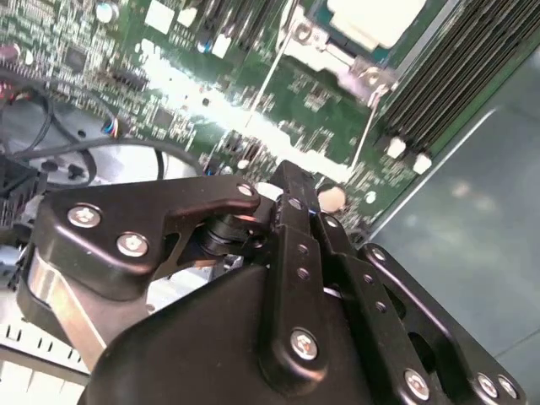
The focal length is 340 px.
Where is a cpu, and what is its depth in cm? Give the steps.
Pixel: (375, 17)
Endpoints: (330, 26), (409, 26)
Size in the image = 409 - 330 = 79 px
True size ≈ 4.1 cm
Depth = focal length · true size / size in the image = 340 · 4.1 / 79 = 17.6 cm
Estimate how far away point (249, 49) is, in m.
0.188
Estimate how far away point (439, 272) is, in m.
0.246
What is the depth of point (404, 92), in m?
0.196
